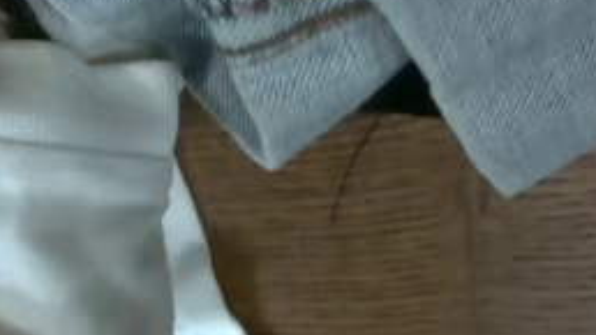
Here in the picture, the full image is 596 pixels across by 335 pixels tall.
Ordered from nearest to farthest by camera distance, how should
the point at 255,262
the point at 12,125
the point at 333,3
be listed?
the point at 333,3
the point at 12,125
the point at 255,262

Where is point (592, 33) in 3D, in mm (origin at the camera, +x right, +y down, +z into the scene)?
(33, -16, 96)

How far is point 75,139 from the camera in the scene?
0.120 m

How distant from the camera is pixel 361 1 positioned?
0.276 feet

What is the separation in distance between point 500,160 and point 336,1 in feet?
0.116

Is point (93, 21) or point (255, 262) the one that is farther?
point (255, 262)

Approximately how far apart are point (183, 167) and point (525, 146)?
0.225ft

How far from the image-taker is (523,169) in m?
0.108

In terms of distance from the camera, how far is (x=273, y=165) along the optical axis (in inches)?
4.01

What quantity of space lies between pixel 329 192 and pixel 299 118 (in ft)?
0.193

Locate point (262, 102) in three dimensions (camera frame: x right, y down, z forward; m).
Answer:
(-0.005, -0.008, 0.090)

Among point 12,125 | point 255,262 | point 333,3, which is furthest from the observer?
point 255,262

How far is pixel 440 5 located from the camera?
0.261ft

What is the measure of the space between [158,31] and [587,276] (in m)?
0.099

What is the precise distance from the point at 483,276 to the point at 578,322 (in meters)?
0.020

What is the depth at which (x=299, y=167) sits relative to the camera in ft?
0.490

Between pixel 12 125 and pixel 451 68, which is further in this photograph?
pixel 12 125

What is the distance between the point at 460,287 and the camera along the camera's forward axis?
157 millimetres

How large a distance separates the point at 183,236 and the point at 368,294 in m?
0.039

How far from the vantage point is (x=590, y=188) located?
150 mm

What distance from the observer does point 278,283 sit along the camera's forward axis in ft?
0.517

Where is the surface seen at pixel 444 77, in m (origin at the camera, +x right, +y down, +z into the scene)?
(0.016, -0.010, 0.088)
